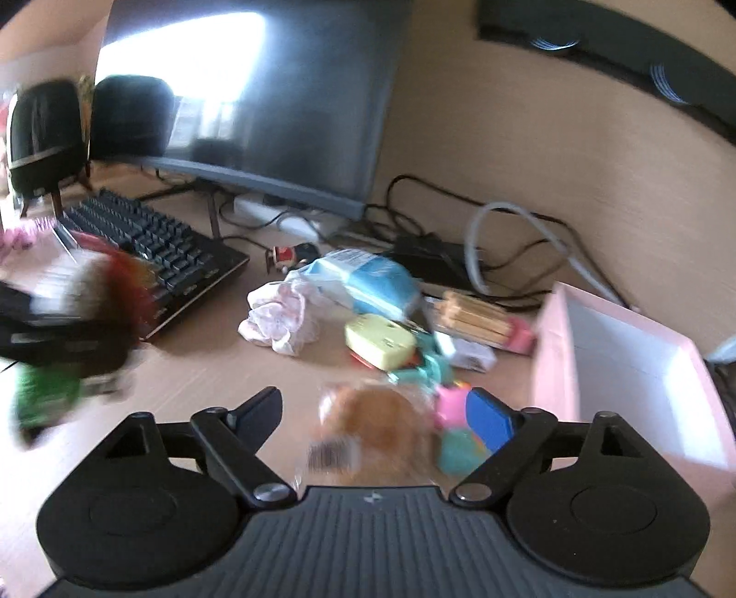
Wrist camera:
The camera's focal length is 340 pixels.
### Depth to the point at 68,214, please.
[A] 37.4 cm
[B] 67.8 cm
A

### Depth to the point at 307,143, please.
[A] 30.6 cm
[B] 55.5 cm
A

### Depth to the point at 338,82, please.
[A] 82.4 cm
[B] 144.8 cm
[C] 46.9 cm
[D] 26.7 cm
D

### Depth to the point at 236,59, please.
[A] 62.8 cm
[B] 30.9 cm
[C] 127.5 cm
B

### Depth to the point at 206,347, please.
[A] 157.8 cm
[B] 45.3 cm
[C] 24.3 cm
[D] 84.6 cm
C

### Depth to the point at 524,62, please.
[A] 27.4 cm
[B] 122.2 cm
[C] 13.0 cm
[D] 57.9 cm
A

